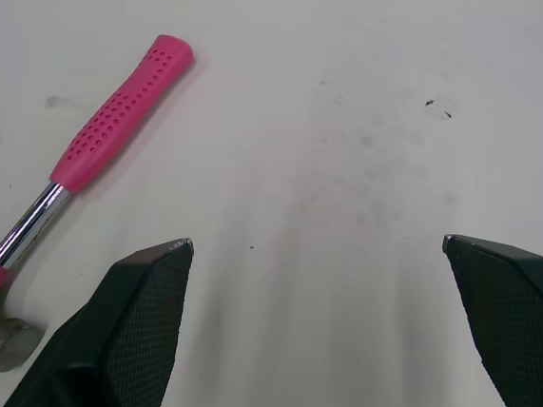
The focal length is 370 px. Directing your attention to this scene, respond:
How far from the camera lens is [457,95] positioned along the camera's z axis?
20.3cm

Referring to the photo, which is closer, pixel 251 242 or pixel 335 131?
pixel 251 242

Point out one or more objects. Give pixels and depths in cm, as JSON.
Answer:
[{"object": "hammer", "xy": [74, 165], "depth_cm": 18.4}]

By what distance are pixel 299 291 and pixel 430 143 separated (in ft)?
0.34

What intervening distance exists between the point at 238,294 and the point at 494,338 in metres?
0.10

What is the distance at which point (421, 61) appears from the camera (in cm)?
21.7

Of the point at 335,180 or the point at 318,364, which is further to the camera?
the point at 335,180

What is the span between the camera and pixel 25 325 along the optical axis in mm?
156

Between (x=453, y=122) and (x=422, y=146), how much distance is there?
24 mm

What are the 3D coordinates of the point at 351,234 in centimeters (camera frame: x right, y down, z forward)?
(3.6, 1.4, 16.9)

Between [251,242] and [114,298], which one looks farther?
[251,242]

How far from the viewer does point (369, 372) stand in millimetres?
139

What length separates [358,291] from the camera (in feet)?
0.51

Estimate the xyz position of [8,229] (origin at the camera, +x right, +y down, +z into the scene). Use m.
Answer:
(-0.126, 0.013, 0.181)

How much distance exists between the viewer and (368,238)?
16.7 cm

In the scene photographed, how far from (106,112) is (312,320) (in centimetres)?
14.5

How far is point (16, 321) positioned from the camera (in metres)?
0.15

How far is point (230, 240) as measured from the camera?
0.561ft
